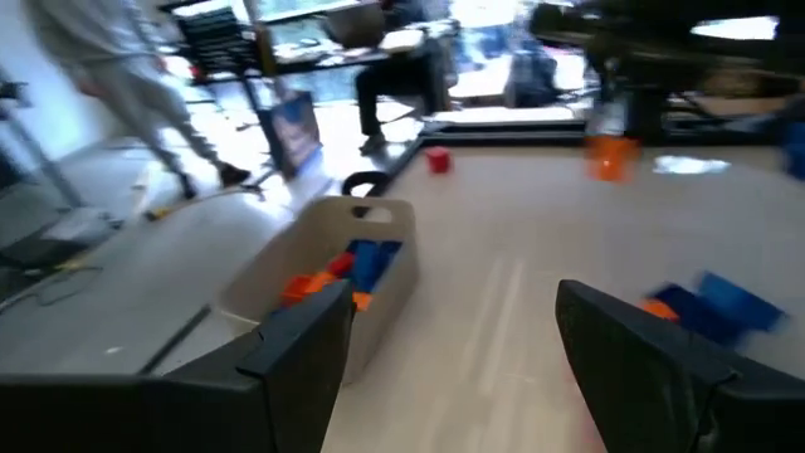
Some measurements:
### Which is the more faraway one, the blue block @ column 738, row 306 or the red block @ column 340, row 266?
the red block

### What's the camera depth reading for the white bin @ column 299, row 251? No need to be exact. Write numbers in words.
forty-seven centimetres

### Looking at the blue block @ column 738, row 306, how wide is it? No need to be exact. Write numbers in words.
two centimetres

